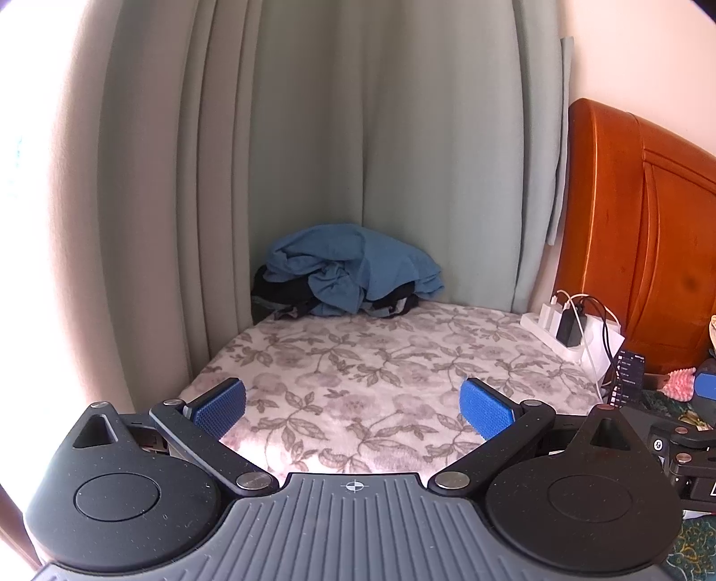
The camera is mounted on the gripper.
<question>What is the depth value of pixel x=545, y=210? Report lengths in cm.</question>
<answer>60.3</answer>
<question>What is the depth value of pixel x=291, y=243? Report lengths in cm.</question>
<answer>73.2</answer>
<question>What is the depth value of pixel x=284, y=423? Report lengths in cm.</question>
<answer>40.6</answer>
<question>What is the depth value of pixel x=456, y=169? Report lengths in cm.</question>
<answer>66.7</answer>
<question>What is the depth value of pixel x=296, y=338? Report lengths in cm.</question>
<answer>61.7</answer>
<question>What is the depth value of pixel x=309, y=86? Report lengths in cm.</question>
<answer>66.2</answer>
